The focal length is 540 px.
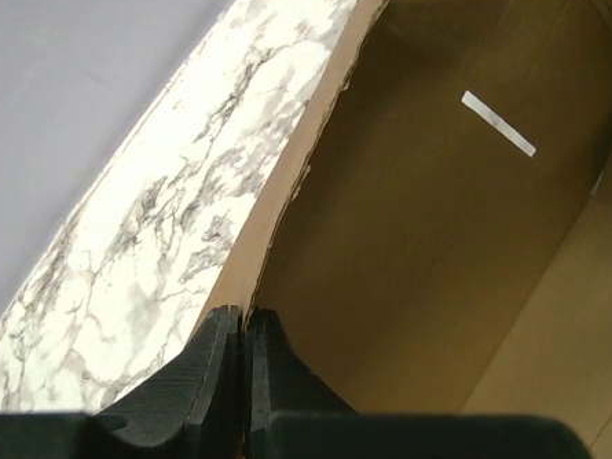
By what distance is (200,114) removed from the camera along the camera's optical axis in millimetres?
472

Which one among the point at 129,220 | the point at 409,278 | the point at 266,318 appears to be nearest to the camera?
the point at 266,318

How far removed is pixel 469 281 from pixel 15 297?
54.4 cm

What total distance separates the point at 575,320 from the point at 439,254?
98 millimetres

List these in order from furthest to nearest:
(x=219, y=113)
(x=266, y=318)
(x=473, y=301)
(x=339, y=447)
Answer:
(x=219, y=113) > (x=473, y=301) > (x=266, y=318) > (x=339, y=447)

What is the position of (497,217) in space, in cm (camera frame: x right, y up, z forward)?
(8.3, 0.5, 23.9)

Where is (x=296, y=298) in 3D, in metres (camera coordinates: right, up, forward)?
(-0.003, -0.024, 0.186)

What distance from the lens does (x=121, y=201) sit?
51.4 cm

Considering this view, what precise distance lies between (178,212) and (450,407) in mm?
283

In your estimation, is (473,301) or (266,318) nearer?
(266,318)

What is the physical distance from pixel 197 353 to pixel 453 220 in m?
0.146

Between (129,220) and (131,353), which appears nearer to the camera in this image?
(131,353)

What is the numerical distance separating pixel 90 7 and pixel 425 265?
363 millimetres

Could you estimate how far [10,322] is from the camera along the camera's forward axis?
1.946ft

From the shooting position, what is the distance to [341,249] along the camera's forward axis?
0.191 metres

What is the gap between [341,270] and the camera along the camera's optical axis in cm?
19.5

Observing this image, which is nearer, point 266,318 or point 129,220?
point 266,318

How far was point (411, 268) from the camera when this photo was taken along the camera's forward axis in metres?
0.217

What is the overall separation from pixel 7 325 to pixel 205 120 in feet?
1.163

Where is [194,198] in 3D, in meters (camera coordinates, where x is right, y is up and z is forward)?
(-0.095, 0.026, 0.454)

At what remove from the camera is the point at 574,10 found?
0.700ft

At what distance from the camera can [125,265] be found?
1.607 ft

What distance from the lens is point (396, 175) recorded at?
0.641 feet
